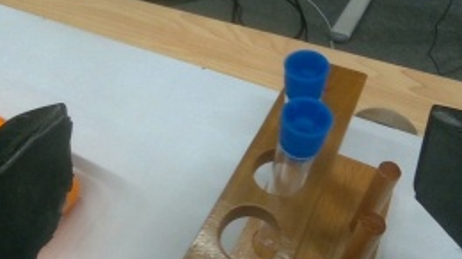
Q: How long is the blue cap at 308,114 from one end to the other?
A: About 2.0 cm.
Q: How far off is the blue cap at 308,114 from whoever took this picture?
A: About 12.9 cm.
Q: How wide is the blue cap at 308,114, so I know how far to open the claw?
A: About 1.4 cm.
